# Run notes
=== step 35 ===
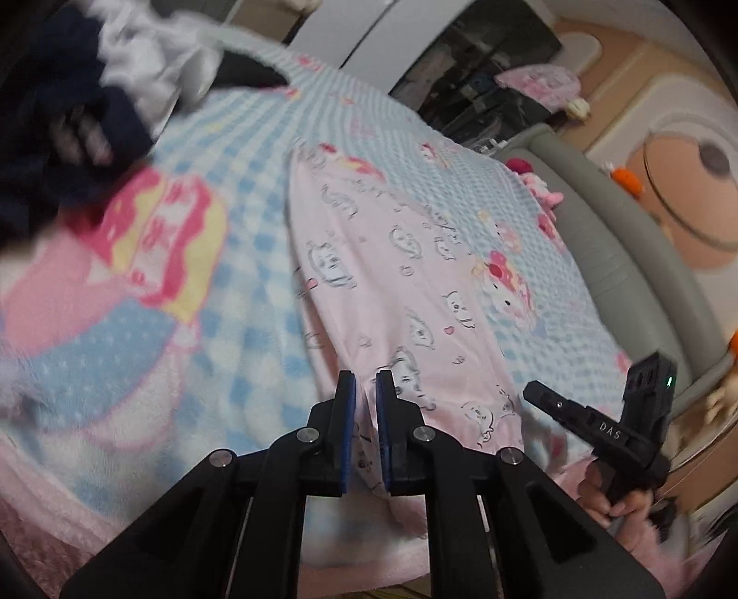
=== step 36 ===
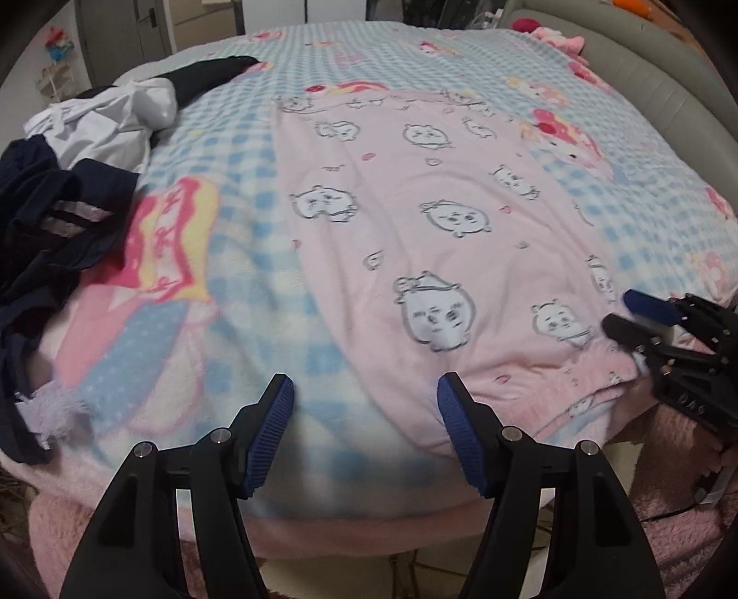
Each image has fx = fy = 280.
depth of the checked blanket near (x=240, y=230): 15.2 centimetres.
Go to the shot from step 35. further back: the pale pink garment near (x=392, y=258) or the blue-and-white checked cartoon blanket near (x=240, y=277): The pale pink garment.
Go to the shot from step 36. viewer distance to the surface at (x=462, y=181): 18.7 centimetres.
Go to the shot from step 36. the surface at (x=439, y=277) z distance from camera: 14.0 centimetres.
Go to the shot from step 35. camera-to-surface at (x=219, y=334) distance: 12.6 centimetres.
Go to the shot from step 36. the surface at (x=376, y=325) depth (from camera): 12.7 centimetres.
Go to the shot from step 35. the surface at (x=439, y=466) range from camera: 6.7 centimetres.
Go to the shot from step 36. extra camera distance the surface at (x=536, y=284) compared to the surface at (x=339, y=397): 2.9 centimetres.
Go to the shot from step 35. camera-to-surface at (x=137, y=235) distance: 12.4 centimetres.
